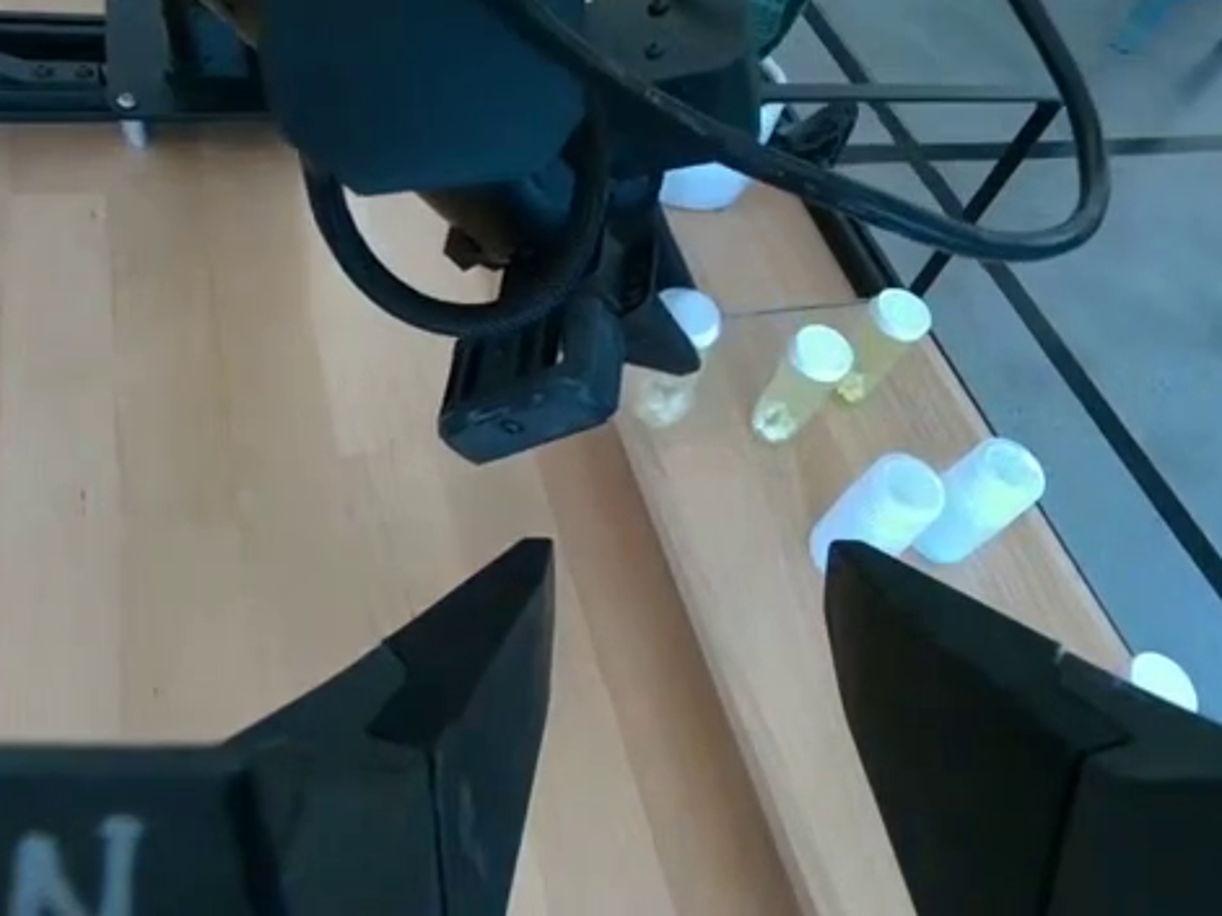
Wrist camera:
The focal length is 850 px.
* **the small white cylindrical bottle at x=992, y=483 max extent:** 2.6 inches
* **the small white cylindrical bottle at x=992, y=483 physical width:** 1.3 inches
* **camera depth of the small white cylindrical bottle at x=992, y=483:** 13.8 inches
